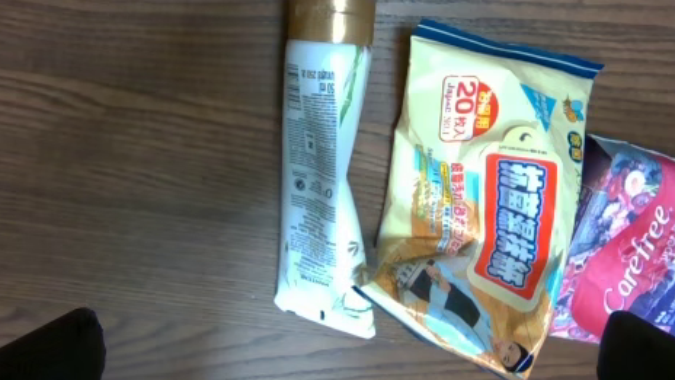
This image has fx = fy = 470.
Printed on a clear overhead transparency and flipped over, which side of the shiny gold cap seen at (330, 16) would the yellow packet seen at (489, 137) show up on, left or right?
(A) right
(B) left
(B) left
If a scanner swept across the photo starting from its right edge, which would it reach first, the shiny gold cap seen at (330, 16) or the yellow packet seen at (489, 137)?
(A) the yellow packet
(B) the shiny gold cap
(A) the yellow packet
